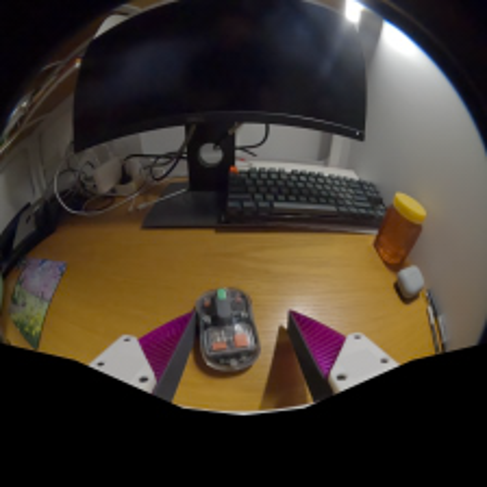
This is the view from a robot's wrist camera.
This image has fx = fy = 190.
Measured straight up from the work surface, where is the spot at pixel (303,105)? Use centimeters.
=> Its height is 21.6cm.
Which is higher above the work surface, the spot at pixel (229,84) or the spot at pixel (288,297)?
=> It's the spot at pixel (229,84).
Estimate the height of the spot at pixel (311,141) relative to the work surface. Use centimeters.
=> It's 11.2cm up.
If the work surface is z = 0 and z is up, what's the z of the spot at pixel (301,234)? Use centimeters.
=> Its height is 0.0cm.
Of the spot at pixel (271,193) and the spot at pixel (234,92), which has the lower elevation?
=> The spot at pixel (271,193) is lower.
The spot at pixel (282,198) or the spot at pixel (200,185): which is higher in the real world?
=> The spot at pixel (282,198) is higher.
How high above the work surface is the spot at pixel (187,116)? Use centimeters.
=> It's 19.1cm up.
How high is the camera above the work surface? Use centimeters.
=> It's 20.2cm up.
